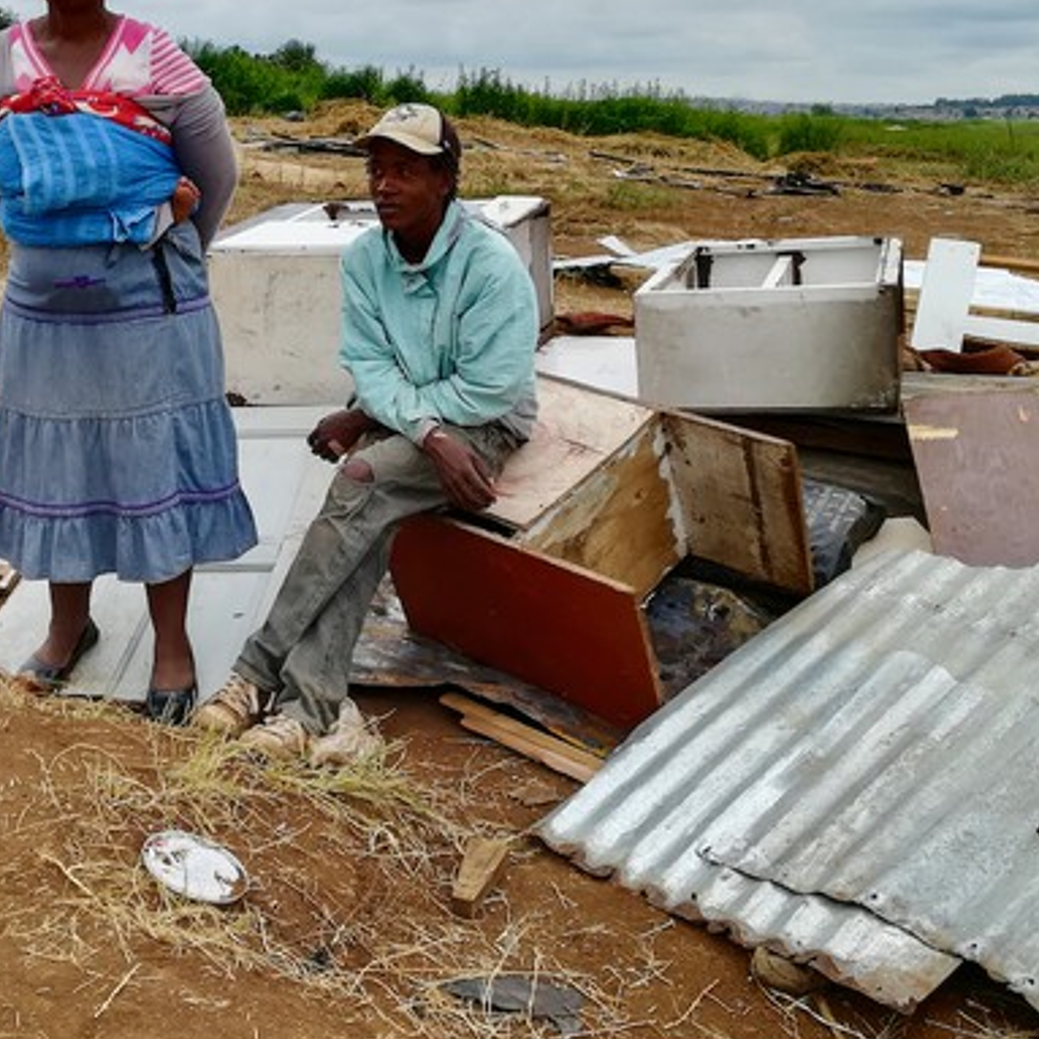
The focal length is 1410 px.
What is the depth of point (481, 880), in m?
2.993
